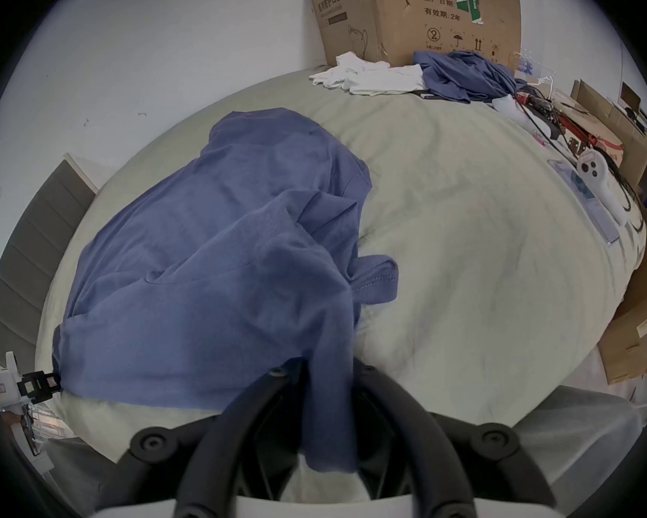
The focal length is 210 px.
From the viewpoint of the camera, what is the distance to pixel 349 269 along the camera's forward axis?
0.144 metres

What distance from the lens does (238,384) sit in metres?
0.118

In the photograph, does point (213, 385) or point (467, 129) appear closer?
point (213, 385)

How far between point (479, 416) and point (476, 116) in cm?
41.0

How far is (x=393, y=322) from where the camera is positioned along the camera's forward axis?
0.123 m

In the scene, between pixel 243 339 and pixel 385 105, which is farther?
pixel 385 105

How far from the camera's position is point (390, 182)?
185mm

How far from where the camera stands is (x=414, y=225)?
0.511 feet

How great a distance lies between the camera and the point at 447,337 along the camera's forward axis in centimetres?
11.0

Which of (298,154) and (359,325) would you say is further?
(298,154)

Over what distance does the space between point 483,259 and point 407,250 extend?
0.198 feet

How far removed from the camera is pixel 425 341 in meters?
0.112

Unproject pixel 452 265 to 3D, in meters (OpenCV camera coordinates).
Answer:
(0.091, 0.004, 0.133)

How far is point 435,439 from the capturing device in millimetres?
40

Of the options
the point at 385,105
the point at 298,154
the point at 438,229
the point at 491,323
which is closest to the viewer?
the point at 491,323

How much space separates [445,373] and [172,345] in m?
0.196

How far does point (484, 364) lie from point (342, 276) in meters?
0.108

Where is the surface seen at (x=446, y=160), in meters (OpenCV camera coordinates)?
(0.133, -0.108, 0.191)

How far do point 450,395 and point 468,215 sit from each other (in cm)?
13.9

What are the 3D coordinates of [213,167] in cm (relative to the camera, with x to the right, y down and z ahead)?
(-15.4, -13.0, 25.6)

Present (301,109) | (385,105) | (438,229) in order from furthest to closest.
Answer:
(301,109) > (385,105) > (438,229)

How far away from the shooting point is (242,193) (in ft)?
0.689
